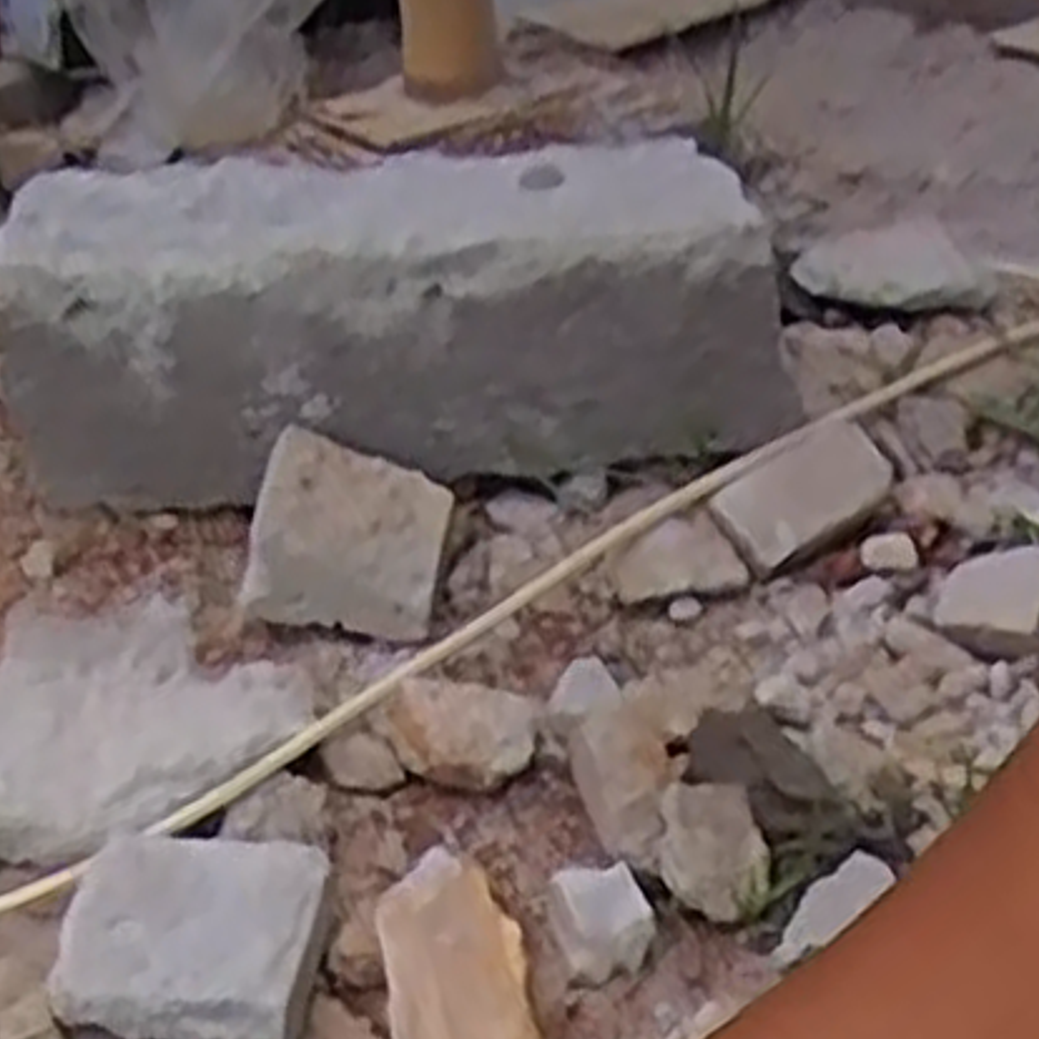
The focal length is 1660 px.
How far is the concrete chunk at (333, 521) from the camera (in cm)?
88.4
